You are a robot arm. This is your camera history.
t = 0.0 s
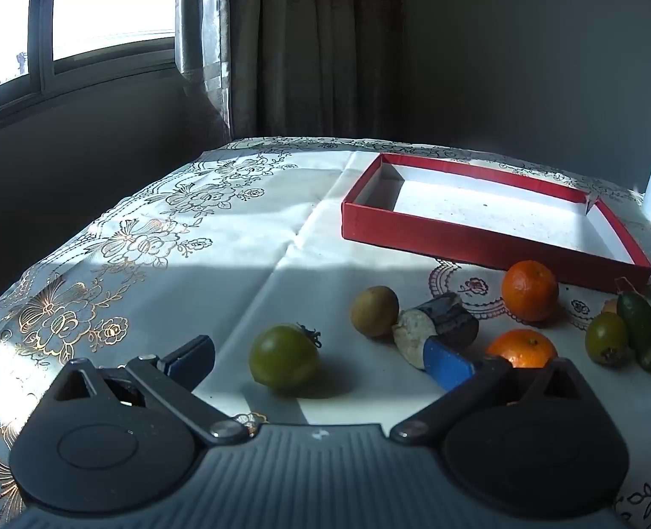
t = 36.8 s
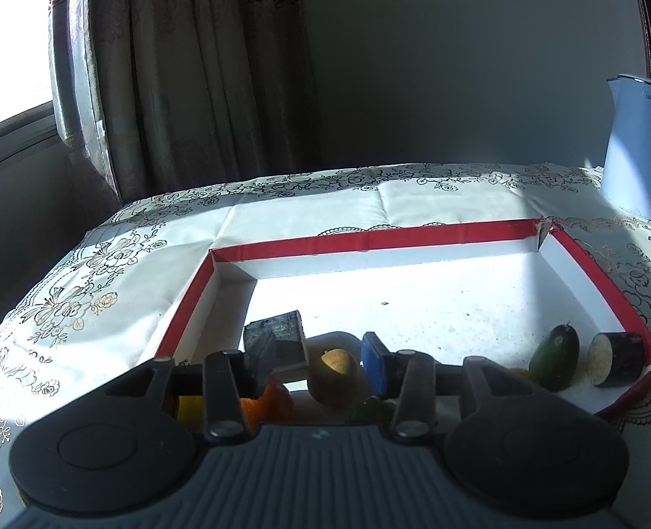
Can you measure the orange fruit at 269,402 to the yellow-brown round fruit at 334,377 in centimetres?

3.7 centimeters.

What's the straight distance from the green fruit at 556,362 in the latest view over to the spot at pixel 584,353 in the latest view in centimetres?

5.5 centimeters.

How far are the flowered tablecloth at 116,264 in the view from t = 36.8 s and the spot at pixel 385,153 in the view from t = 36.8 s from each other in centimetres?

105.4 centimeters.

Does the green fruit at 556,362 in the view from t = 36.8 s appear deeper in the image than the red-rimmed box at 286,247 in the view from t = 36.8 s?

No.

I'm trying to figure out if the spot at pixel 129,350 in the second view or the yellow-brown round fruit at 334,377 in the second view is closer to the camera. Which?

The yellow-brown round fruit at 334,377 in the second view.

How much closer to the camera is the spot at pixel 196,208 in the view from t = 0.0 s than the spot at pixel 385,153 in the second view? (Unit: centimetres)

82.3 centimeters.

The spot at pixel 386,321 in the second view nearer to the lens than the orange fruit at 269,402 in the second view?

No.

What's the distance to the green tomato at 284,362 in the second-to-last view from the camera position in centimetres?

14.3 centimeters.

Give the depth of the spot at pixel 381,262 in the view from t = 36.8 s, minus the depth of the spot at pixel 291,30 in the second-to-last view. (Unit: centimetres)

-36.9 centimeters.

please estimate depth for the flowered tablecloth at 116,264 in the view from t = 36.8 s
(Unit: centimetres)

33.8 centimeters.

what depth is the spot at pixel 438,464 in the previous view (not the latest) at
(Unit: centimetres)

4.9 centimeters.

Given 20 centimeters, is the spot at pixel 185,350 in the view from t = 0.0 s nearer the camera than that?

Yes.

